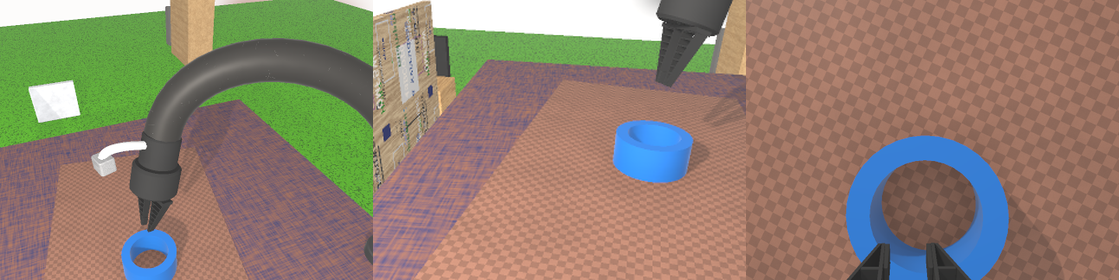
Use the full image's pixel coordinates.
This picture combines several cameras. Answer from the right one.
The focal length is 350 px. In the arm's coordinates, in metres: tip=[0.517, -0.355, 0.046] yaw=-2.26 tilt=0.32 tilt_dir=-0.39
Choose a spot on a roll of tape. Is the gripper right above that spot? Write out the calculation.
Roll of tape: pixel (906, 256)
Going straight down, the gripper lands at: (922, 201)
Offset right in the image ≈ -0.011 m
Offset up in the image ≈ -0.037 m
Image right, in the arm's axes = (cos(yaw), sin(yaw)) = (cos(-2.26), sin(-2.26)) = (-0.636, -0.772)
Image up, in the arm's axes = (-sin(yaw), cos(yaw)) = (0.772, -0.636)
Move = offset right * image right + offset up * image up = -0.011 * (-0.636, -0.772) + (-0.037) * (0.772, -0.636) = (-0.022, 0.032) m
New position = tip + move = (0.517, -0.355) + (-0.022, 0.032) = (0.495, -0.323) m
Length of the move = sqrt((-0.022)^2 + 0.032^2) = 0.039 m
Lined up (within 0.02 m)? 0.039 >= 0.02, so no
